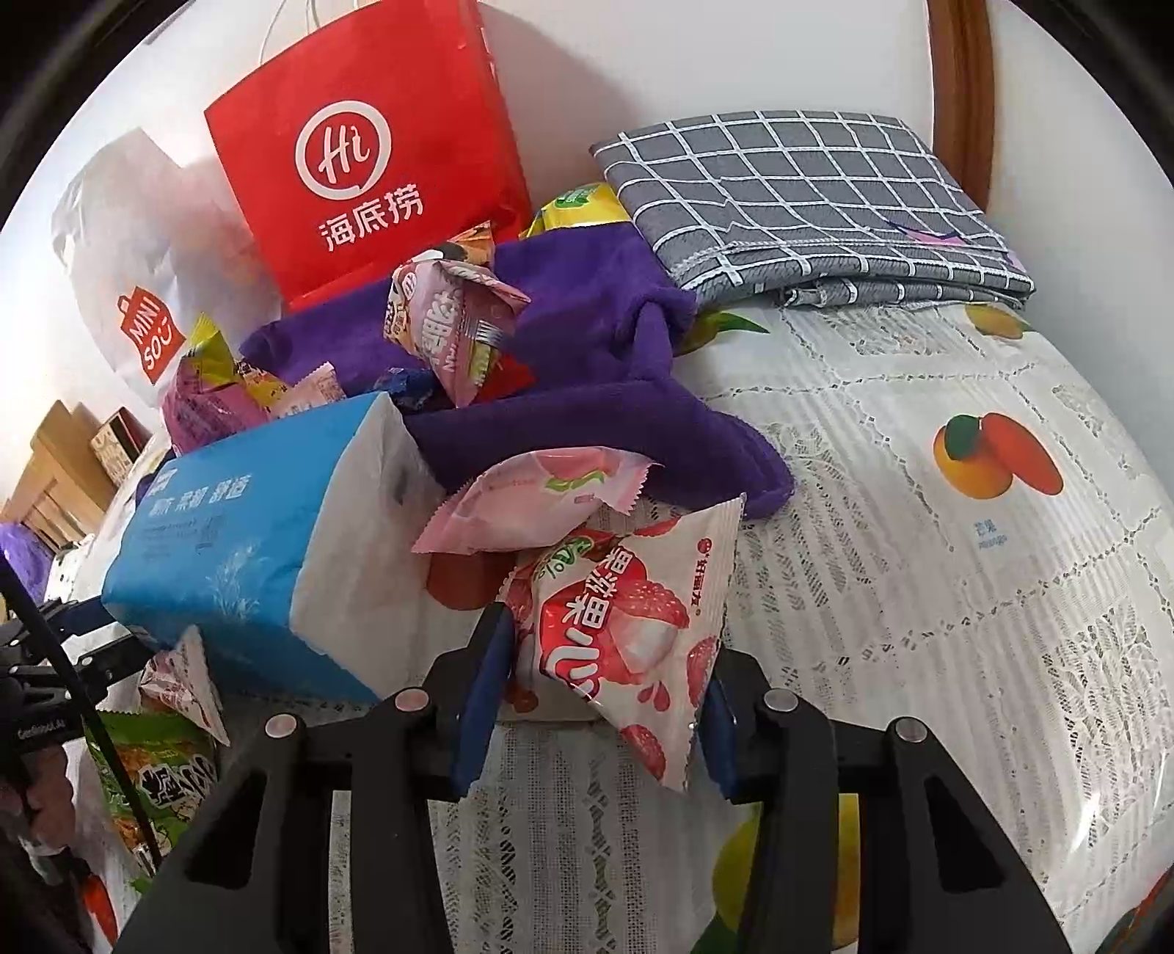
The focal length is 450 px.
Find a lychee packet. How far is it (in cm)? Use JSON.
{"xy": [532, 498], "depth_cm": 12.4}
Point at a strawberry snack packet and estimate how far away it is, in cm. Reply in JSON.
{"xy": [617, 617], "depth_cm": 9.6}
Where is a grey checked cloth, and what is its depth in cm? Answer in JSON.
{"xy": [833, 210], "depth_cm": 24.7}
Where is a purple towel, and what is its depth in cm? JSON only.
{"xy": [605, 319], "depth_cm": 23.0}
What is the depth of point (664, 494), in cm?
15.2
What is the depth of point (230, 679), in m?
0.118
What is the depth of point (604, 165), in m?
0.291
